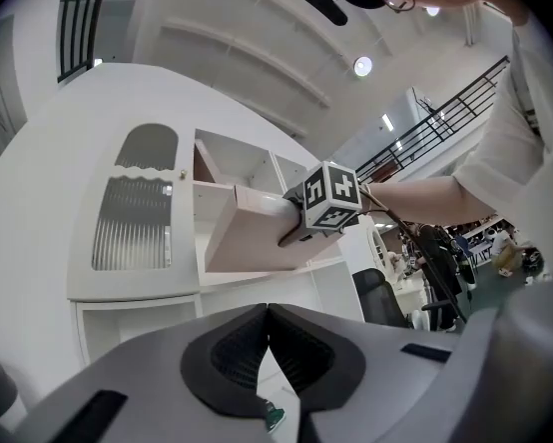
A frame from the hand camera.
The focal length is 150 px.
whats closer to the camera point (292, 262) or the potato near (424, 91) not visible
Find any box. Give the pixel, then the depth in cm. (250, 237), 29 centimetres
